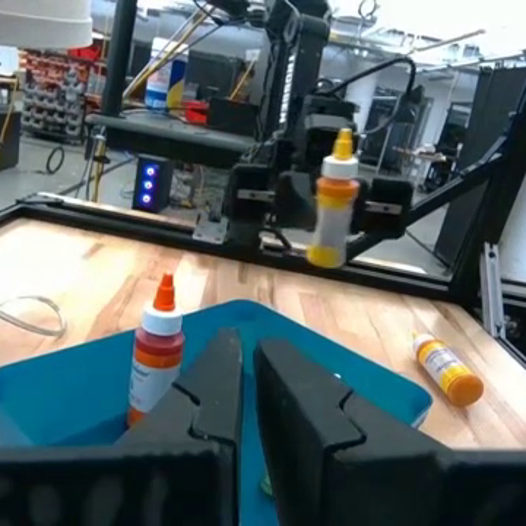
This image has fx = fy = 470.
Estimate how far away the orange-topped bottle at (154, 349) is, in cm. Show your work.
Physical size ≈ 3.3 cm
Endpoints: (135, 347), (181, 352)
Size in the image = √((181 − 135)² + (352 − 347)²) = 46 px
Distance = focal length × physical size / size in the image = 470 × 3.3 / 46 = 33.7 cm
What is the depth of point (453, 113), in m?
4.04
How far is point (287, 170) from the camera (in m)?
0.48
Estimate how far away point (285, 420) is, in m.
0.08
